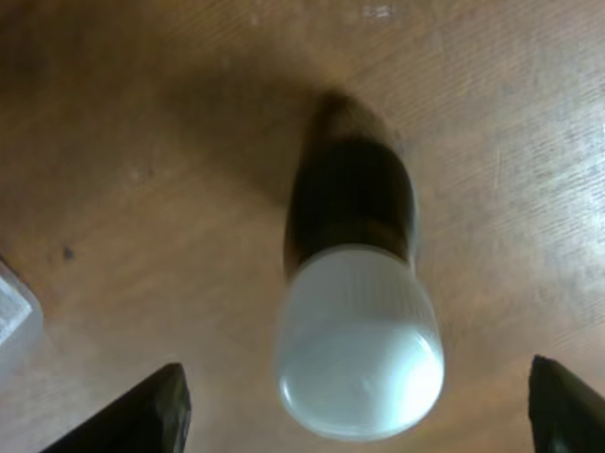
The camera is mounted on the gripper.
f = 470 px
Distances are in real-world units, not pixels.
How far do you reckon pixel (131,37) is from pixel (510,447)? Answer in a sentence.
A straight line from pixel (131,37) to pixel (510,447) would be 25.6 centimeters long.
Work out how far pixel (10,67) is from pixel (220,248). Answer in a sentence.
The distance of pixel (10,67) from pixel (220,248) is about 9.7 centimeters.
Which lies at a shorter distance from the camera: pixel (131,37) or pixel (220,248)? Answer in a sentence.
Out of pixel (131,37) and pixel (220,248), closest to the camera is pixel (131,37).
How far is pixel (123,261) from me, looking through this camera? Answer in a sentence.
Looking through the camera, pixel (123,261) is about 20.3 centimeters away.
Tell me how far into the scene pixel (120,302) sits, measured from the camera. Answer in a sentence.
The image puts pixel (120,302) at a depth of 21.1 centimeters.
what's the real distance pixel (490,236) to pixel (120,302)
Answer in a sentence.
In the real scene, pixel (490,236) and pixel (120,302) are separated by 16.0 centimeters, point to point.
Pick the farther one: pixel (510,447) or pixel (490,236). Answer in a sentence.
Comparing pixel (490,236) and pixel (510,447), the more distant object is pixel (510,447).
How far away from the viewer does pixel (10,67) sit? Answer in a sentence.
From the lens, pixel (10,67) is about 17.1 centimeters away.
